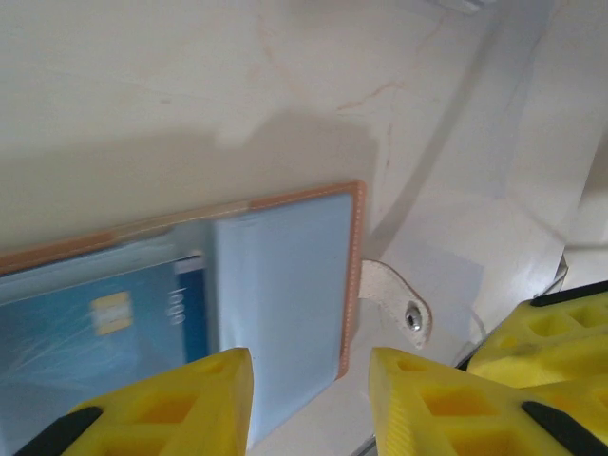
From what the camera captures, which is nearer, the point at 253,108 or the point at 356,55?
the point at 253,108

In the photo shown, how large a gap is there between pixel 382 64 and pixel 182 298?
11.9cm

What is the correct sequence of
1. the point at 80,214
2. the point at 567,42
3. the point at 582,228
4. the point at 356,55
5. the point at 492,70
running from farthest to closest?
the point at 582,228 → the point at 567,42 → the point at 492,70 → the point at 356,55 → the point at 80,214

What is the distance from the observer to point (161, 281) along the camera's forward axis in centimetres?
10.4

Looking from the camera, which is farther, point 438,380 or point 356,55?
point 356,55

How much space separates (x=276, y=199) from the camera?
5.33 inches

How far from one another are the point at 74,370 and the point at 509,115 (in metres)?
0.279

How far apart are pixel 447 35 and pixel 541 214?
0.922ft

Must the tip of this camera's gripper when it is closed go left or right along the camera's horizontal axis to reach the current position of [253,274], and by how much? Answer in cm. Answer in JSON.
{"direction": "left", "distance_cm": 1.9}

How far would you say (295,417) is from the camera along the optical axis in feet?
0.618

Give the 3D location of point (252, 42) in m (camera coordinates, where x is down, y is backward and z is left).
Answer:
(-0.056, -0.111, 0.016)

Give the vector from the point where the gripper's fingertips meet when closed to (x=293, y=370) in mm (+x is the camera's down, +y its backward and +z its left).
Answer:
(26, -65, 6)

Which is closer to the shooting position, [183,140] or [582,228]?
[183,140]

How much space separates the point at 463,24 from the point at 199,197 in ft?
0.523

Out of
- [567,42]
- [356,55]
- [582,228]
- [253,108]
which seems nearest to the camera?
[253,108]

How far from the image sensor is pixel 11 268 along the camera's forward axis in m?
0.083

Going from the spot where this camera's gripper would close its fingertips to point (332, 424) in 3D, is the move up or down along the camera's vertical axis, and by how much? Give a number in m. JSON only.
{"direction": "down", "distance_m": 0.080}

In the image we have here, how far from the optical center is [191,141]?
10.8 cm

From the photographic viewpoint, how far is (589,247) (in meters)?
0.544

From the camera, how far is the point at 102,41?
86 mm

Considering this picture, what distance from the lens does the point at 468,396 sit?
7.0cm

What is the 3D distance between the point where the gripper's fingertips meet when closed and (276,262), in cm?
4.8

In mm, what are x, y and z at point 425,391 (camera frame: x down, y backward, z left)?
(31, -70, -23)

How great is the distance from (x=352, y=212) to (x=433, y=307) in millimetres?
138

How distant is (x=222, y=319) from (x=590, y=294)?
12.2 cm

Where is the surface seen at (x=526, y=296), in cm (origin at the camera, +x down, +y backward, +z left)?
(8.3, -44.3, -26.6)

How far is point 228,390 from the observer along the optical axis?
0.071 m
